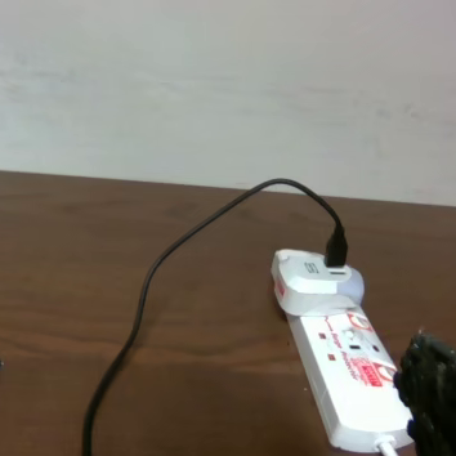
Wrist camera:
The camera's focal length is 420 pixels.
Input: By how much, and which way, is the charger at (144, 294) off to the side of the gripper? (in cm)
Output: Left by 3.4 cm.
Input: What depth does the camera see the charger at (144, 294) at? (in cm)
Output: 38.1 cm.
